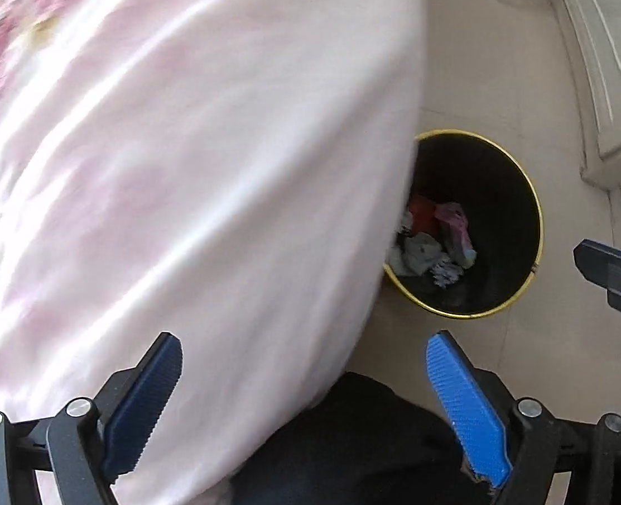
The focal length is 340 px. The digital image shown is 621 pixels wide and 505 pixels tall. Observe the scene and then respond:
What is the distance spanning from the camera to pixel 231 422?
0.158 meters

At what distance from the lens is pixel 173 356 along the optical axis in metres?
0.103

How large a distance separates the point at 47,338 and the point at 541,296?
0.779 metres

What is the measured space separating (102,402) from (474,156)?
496 mm

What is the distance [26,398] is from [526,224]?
0.559m

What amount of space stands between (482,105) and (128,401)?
2.650 ft

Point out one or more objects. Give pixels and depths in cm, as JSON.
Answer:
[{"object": "bed", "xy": [155, 141], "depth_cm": 15.4}]

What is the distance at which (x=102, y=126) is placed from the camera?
5.90 inches

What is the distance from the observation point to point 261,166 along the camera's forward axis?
0.160 metres

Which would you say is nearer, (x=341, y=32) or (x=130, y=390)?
(x=130, y=390)

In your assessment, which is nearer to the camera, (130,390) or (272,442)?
(130,390)

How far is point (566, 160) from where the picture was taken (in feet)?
2.048

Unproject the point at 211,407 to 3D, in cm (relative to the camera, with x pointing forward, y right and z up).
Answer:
(15.5, -4.9, -7.8)

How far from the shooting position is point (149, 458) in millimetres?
143

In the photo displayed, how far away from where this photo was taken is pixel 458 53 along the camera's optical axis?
2.189 ft

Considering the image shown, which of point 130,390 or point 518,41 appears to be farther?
point 518,41

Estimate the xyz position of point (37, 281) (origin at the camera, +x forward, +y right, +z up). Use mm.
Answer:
(145, -150, -17)

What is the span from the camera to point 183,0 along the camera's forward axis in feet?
0.530
